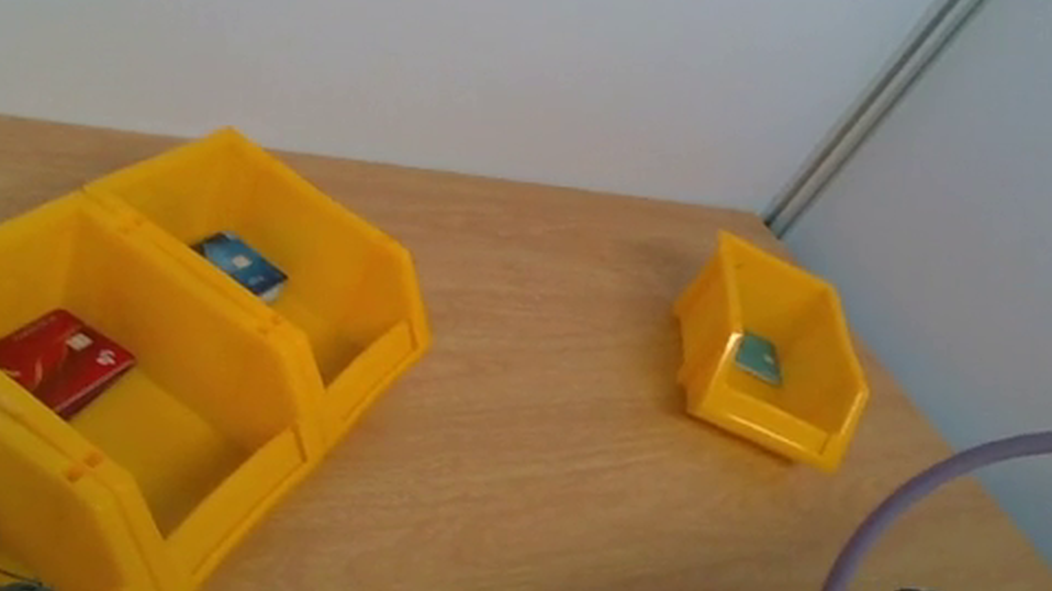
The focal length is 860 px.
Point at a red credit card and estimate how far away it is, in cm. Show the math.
Pixel: (56, 357)
Opposite edges: (22, 328), (104, 390)
Size in pixels = sqrt((104 - 22)**2 + (390 - 328)**2) = 103 px
True size ~ 5.3 cm
Depth = focal length * true size / size in pixels = 860 * 5.3 / 103 = 44.3 cm
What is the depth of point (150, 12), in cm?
55.5
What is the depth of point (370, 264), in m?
0.52
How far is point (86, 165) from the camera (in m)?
0.57
